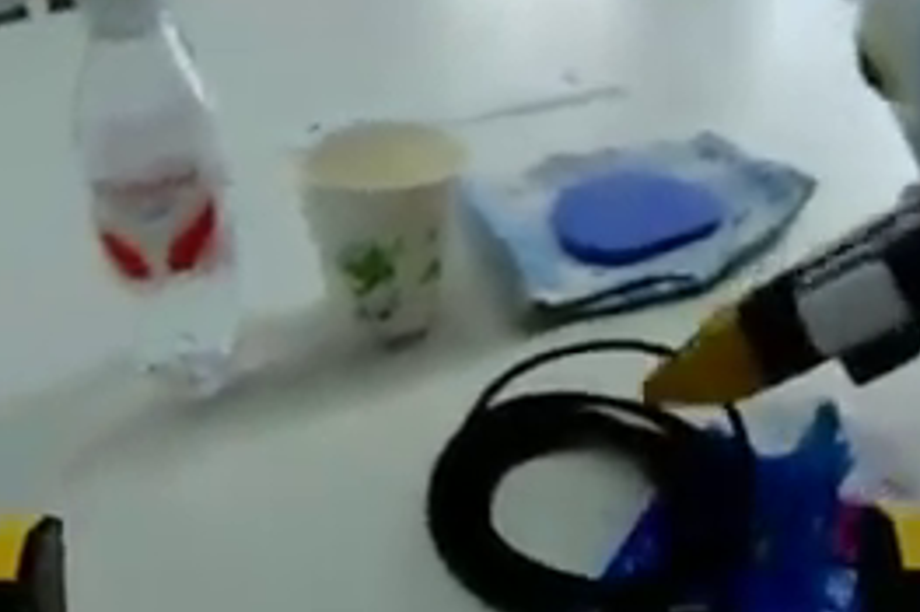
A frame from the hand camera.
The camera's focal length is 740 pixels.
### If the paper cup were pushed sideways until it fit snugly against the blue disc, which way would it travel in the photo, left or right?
right

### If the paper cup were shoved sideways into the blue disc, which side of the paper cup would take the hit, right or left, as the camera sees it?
right

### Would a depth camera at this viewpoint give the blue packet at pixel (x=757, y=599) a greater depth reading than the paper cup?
no

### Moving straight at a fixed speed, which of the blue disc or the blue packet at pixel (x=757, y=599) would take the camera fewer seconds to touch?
the blue packet

